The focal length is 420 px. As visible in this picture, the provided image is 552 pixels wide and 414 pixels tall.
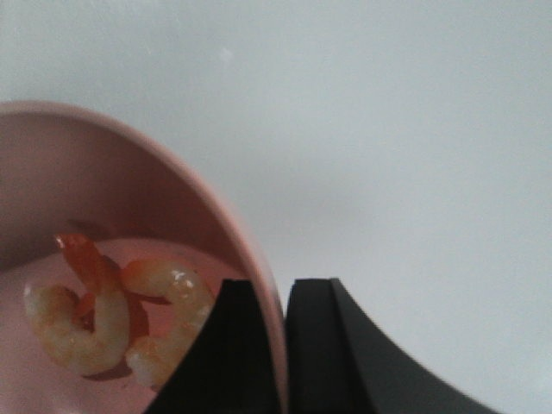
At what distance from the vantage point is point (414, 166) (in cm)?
21.3

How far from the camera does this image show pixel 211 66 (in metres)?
0.206

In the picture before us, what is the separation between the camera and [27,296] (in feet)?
0.483

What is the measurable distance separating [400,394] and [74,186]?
0.384 feet

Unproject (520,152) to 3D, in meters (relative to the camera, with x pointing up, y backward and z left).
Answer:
(0.023, -0.218, -0.124)

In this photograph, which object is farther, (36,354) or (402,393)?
(36,354)

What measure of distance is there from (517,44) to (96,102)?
213 millimetres

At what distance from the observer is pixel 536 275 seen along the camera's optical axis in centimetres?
21.6

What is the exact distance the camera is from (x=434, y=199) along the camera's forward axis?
0.213 meters

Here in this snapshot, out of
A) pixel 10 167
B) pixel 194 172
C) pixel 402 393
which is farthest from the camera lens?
pixel 194 172

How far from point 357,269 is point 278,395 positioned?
0.459 ft

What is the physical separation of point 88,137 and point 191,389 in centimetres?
9.1

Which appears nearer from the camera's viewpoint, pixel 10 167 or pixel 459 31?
pixel 10 167

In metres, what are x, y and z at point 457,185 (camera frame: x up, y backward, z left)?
(0.006, -0.214, -0.090)

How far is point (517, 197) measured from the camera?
21.7cm

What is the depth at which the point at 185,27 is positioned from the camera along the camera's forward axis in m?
0.205

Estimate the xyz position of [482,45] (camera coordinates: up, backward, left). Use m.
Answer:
(0.078, -0.219, -0.104)

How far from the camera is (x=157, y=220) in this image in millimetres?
153

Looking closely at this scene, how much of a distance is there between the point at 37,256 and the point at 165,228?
4.4 cm

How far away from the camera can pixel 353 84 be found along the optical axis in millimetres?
212

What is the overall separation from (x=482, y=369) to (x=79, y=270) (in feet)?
0.625

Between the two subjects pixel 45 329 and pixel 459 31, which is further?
pixel 459 31

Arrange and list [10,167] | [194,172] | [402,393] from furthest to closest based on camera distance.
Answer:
[194,172], [10,167], [402,393]
